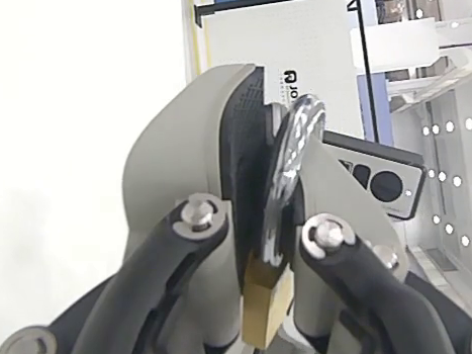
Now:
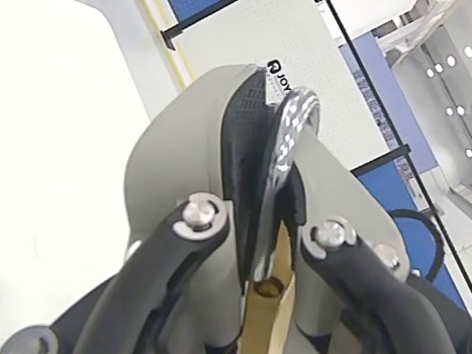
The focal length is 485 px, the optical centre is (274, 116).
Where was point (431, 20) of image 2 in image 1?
[444, 82]
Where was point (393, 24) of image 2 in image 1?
[407, 74]
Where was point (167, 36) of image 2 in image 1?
[199, 13]
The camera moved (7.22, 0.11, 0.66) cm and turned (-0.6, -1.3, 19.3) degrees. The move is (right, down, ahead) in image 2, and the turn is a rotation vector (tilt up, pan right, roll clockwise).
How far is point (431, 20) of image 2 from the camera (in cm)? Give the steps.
Same point in image 1: (444, 82)
Lens distortion: small
Without the rotation = (444, 82) rotated by (0.6, 1.3, -19.3) degrees = (435, 20)
Disparity in x = 435 − 431 = 4 px, too small to triangulate
Depth ≈ 701.8 cm
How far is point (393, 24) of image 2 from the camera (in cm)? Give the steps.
Same point in image 1: (407, 74)
Lens distortion: small
Without the rotation = (407, 74) rotated by (0.6, 1.3, -19.3) degrees = (396, 25)
Disparity in x = 396 − 393 = 3 px, too small to triangulate
Depth ≈ 736.2 cm
